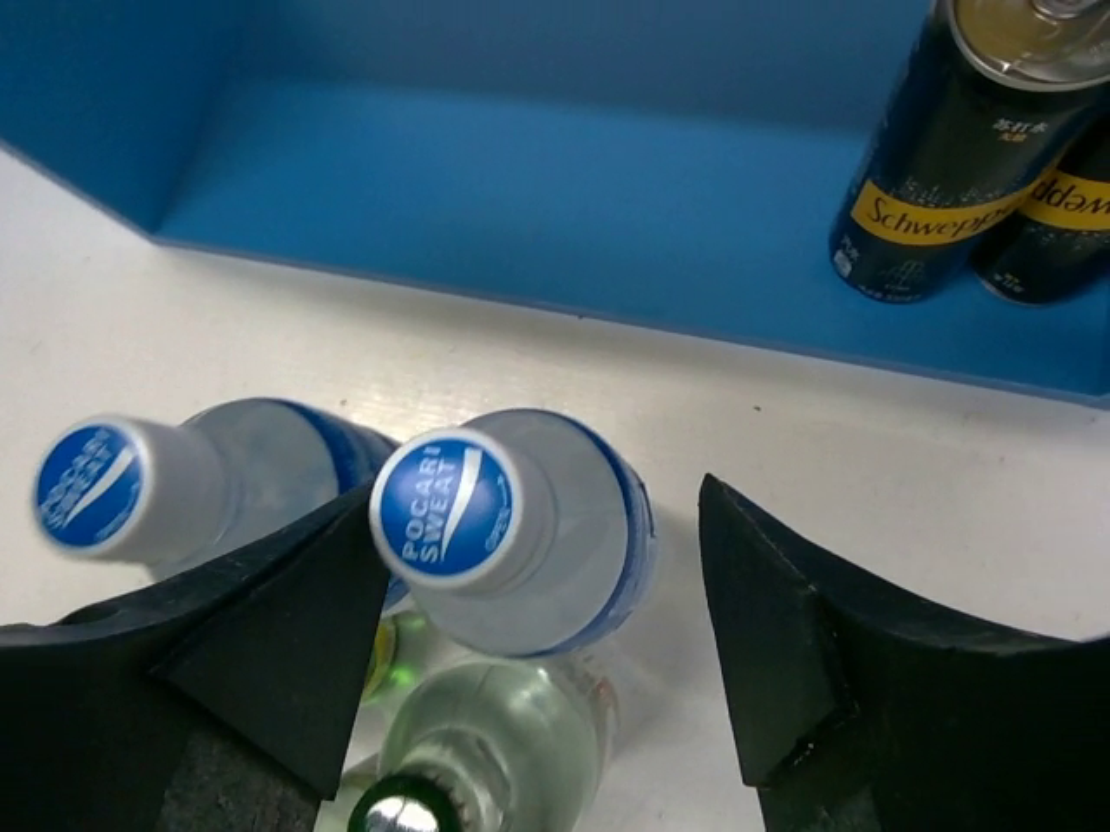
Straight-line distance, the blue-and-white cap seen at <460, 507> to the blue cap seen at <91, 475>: 0.077 m.
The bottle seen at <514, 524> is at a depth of 0.115 m.
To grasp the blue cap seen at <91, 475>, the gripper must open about 0.024 m.
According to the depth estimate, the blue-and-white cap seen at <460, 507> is 0.117 m from the camera.
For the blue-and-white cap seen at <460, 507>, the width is 0.033 m.
